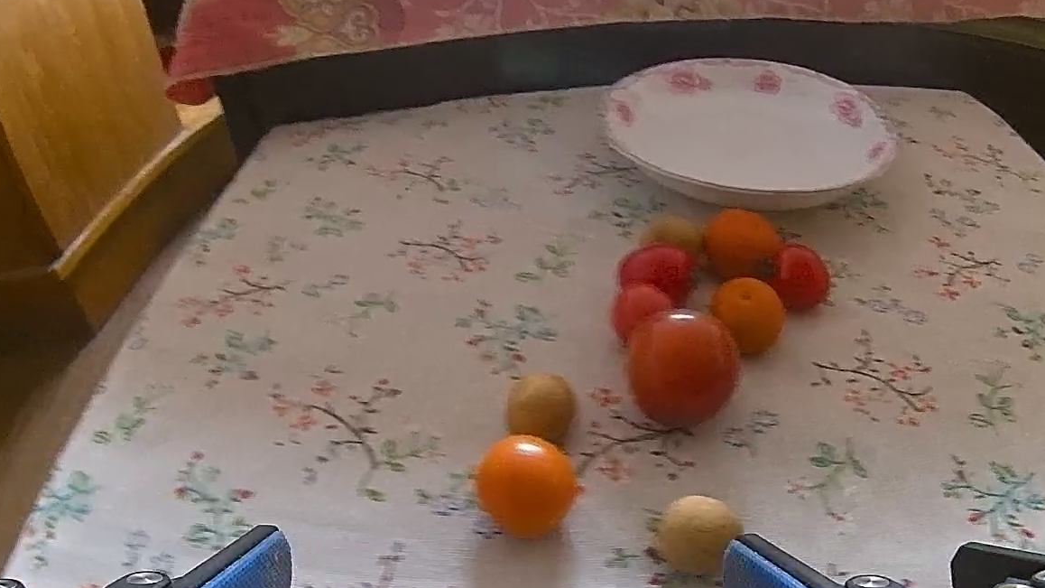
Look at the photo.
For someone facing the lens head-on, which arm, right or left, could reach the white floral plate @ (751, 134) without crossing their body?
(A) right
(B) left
B
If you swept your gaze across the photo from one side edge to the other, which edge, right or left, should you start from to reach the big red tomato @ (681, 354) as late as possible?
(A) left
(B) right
A
